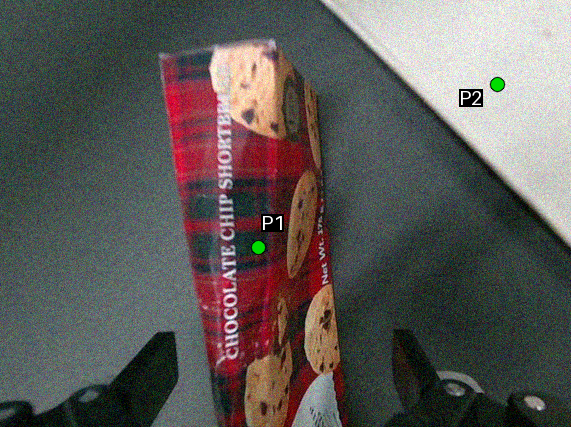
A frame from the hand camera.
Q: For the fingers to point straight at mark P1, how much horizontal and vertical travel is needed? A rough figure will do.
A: 4 millimetres left, 48 millimetres up.
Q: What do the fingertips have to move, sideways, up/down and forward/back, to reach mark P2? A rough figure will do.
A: 109 millimetres right, 112 millimetres up, 43 millimetres forward.
